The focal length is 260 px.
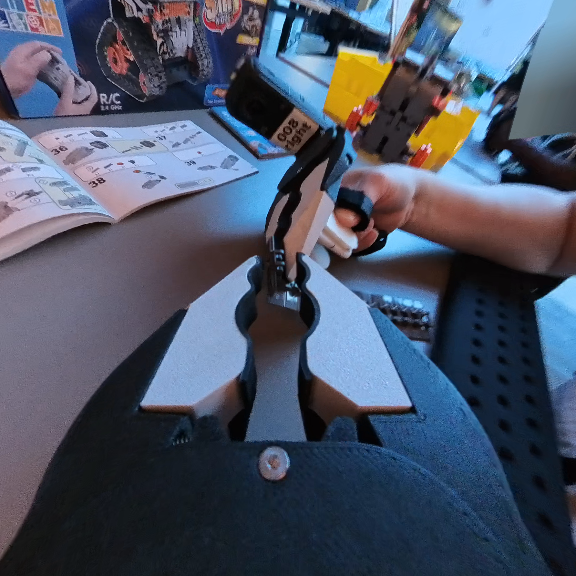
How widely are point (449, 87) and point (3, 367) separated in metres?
0.452

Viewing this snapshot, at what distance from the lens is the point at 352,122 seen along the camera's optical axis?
0.376m

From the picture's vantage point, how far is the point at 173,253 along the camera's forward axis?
8.11 inches

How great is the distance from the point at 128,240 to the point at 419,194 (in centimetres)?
26.8

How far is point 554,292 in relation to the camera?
81.42 inches

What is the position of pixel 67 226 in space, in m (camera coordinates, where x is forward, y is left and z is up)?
(0.176, 0.153, 0.043)

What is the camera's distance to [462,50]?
2.800 m

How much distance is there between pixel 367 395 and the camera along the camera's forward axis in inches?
2.64

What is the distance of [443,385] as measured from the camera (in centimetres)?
7.0

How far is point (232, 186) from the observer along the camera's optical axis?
28.6cm

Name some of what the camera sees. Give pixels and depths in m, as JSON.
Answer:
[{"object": "open instruction booklet", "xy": [106, 172], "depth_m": 0.223}, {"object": "black toy track", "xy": [282, 295], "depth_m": 0.155}, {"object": "yellow bin", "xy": [357, 82], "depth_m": 0.501}, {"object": "blue toy box", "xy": [72, 38], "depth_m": 0.226}, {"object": "dark block model", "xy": [404, 112], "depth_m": 0.320}, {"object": "grey table", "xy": [139, 290], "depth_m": 0.177}]

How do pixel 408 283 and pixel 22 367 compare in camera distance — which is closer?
pixel 22 367

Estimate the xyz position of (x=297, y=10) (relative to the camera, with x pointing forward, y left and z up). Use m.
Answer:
(2.318, -0.085, 2.542)

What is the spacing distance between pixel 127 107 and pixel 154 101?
3.4 cm

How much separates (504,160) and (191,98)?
102.3 centimetres

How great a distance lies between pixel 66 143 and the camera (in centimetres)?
22.8

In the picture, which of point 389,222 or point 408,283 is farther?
point 408,283

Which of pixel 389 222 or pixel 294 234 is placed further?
pixel 389 222
